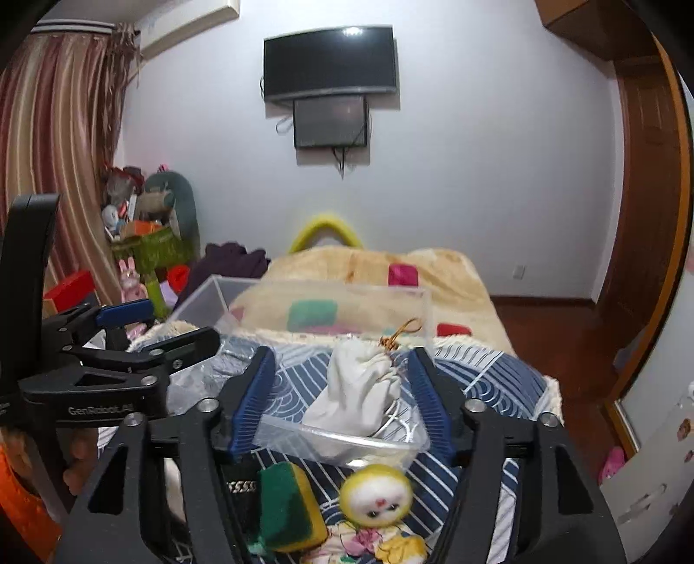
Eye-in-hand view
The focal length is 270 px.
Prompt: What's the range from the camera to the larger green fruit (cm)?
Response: no larger green fruit in this image

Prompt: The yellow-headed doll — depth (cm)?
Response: 12.5 centimetres

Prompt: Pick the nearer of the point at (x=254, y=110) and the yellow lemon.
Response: not visible

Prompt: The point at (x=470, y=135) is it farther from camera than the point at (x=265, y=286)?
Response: yep

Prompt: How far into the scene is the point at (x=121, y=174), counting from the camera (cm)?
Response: 131.1 centimetres

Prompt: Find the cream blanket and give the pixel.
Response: (x=360, y=269)

